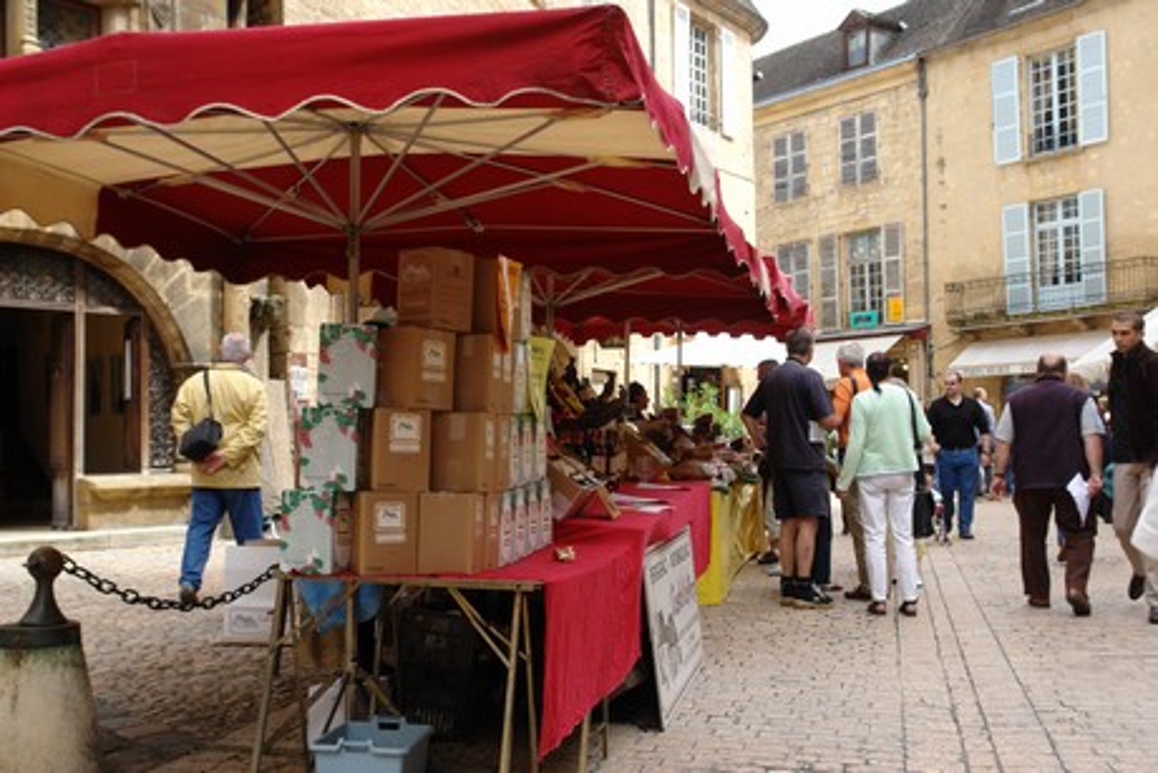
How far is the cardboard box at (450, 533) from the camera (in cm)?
363.3
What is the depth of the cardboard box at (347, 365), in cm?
362.5
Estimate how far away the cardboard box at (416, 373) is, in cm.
368.9
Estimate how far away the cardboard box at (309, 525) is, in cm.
360.5
